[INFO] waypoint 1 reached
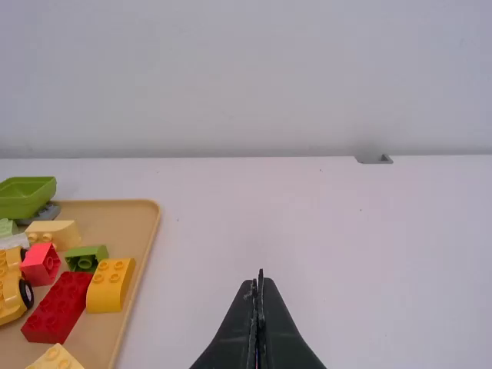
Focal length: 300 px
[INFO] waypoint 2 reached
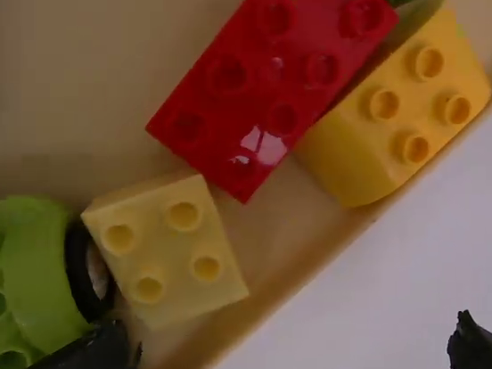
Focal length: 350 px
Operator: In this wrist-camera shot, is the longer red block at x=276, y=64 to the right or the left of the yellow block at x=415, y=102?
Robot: left
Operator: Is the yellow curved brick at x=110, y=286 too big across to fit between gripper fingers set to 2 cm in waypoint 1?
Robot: yes
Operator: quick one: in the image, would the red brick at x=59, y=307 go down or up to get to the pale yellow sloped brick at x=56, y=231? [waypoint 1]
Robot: up
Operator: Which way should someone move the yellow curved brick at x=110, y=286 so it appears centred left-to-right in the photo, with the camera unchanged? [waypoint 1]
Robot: right
